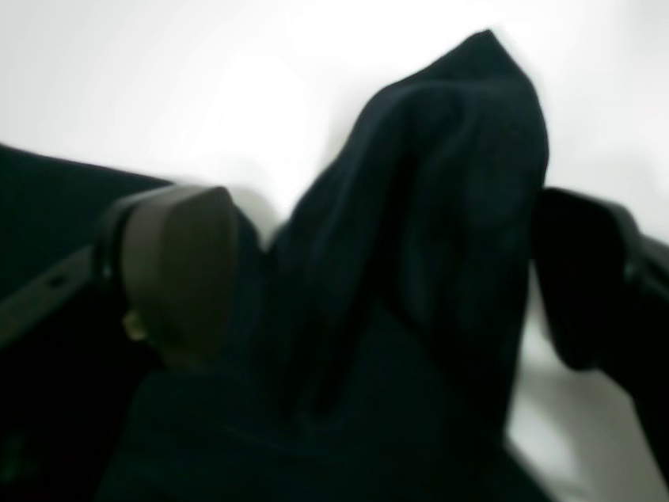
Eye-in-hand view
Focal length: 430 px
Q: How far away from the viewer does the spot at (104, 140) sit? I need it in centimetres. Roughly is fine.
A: About 24 cm
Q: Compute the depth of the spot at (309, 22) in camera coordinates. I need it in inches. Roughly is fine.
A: About 7 in
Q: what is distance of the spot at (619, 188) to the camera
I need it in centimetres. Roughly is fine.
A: About 10 cm
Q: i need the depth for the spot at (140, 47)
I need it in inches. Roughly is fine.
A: About 9 in
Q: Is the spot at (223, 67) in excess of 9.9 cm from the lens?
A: Yes
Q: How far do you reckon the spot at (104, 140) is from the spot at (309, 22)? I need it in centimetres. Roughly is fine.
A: About 14 cm
